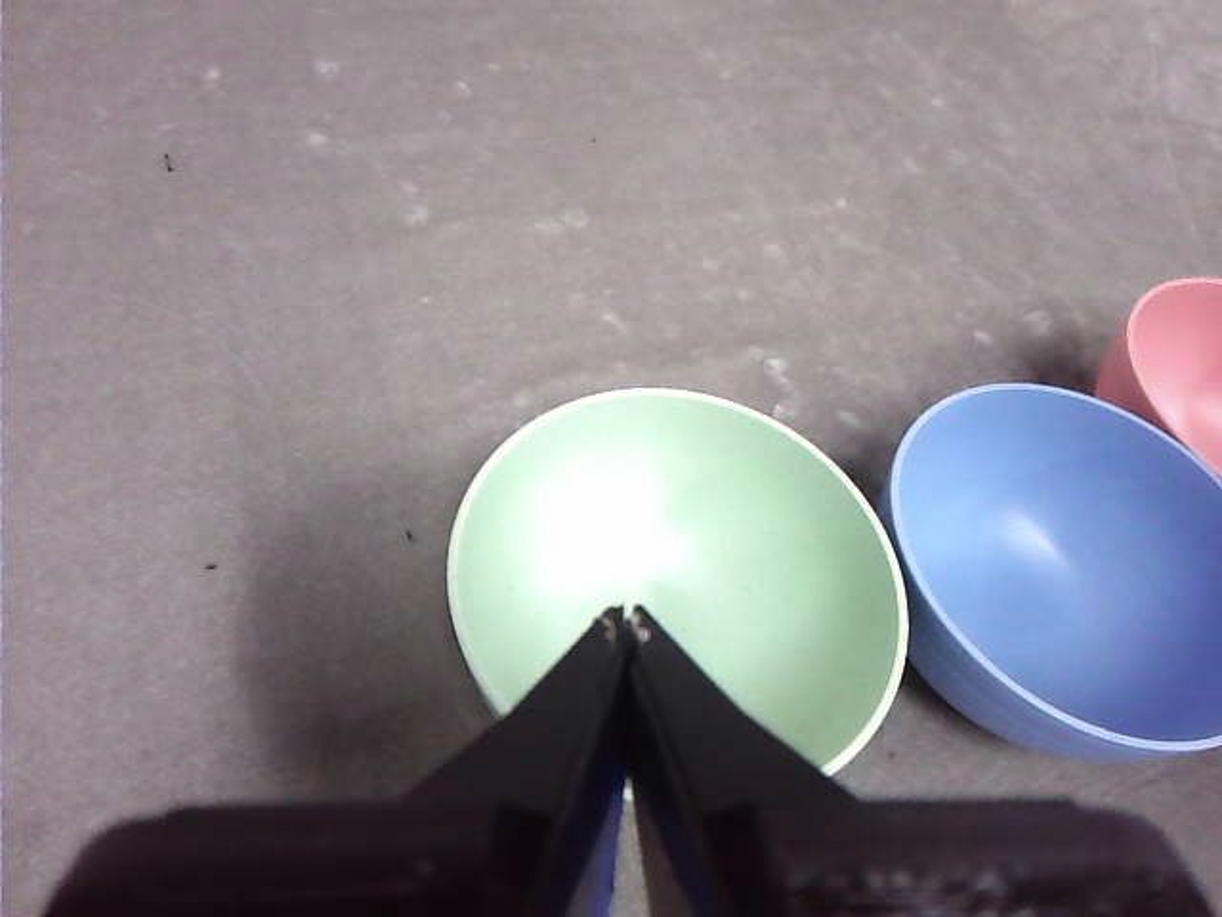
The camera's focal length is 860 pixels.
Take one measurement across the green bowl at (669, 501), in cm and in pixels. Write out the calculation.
Physical span ≈ 15.0 cm
Edge pixels: (454, 526), (905, 609)
Apparent span = √((905 - 454)² + (609 - 526)²) = 459 px
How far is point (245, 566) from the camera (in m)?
0.337
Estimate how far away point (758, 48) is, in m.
0.638
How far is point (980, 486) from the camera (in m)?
0.390
